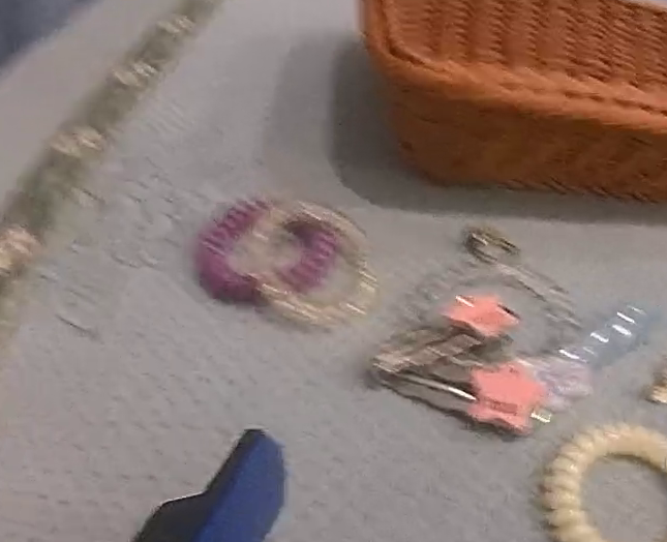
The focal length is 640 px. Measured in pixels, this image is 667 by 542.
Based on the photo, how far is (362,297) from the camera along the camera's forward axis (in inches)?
9.09

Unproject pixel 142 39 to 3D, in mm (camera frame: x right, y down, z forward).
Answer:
(-143, -161, 422)

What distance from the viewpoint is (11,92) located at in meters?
0.385

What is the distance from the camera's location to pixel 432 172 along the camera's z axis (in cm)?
27.9

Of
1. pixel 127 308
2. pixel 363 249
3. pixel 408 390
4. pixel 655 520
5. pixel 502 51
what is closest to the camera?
pixel 655 520

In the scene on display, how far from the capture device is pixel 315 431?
0.187 metres

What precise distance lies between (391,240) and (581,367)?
0.303 feet

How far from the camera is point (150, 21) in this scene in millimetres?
458

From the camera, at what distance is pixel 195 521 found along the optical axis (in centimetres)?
8.5

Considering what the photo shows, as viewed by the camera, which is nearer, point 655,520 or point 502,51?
point 655,520

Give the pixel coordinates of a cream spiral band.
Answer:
(625,504)

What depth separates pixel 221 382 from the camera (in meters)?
0.200

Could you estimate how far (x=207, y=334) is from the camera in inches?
8.48

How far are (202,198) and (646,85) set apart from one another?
11.93 inches

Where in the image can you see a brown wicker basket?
(619, 95)

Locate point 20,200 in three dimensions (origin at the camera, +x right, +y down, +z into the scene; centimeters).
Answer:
(-15.2, -3.2, 27.6)

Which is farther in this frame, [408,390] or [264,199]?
[264,199]

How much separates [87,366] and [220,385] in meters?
0.048

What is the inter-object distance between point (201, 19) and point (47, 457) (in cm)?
36.8
